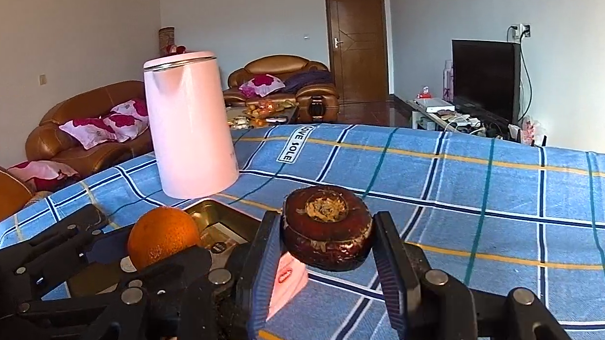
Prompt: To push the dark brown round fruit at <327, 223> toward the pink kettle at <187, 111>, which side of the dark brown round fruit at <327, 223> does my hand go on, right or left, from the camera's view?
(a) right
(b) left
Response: a

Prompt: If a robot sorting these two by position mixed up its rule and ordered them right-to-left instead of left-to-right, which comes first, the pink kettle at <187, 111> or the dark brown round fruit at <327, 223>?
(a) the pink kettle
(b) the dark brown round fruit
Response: b

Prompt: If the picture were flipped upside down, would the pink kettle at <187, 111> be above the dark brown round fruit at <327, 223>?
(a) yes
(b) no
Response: b

